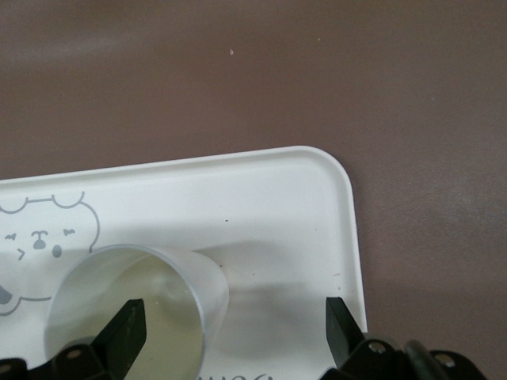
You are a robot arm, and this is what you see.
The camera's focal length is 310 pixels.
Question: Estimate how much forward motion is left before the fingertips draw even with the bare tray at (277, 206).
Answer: 5.2 cm

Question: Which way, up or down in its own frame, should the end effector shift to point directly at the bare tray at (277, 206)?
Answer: up

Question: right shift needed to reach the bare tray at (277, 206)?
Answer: yes

